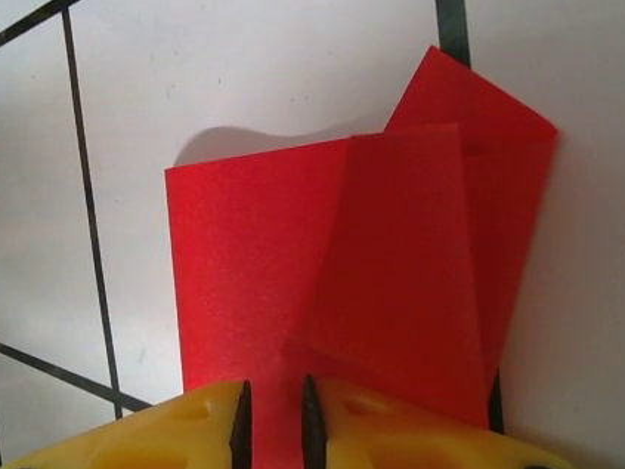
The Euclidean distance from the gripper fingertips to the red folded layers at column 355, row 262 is 3 centimeters.
